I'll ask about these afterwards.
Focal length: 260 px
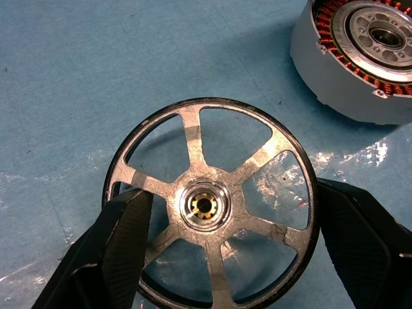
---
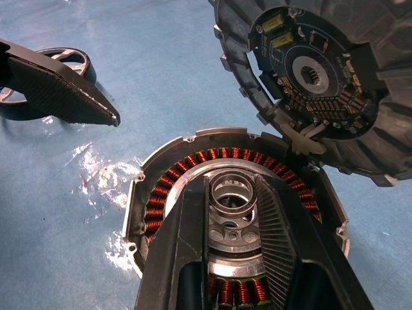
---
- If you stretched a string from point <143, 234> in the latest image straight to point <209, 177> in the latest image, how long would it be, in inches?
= 1.6
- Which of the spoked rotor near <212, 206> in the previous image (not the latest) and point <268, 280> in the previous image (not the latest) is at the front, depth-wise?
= spoked rotor near <212, 206> in the previous image (not the latest)
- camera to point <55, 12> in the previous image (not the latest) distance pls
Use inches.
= 6.0
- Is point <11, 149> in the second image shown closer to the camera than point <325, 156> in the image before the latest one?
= No
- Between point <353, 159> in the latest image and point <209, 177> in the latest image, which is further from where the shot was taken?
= point <209, 177> in the latest image
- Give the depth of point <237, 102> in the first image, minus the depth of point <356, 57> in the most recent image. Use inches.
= 1.1
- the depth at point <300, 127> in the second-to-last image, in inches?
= 5.7
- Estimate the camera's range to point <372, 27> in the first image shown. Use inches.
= 5.6
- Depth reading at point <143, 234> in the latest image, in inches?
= 4.3
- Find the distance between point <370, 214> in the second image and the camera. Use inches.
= 5.6
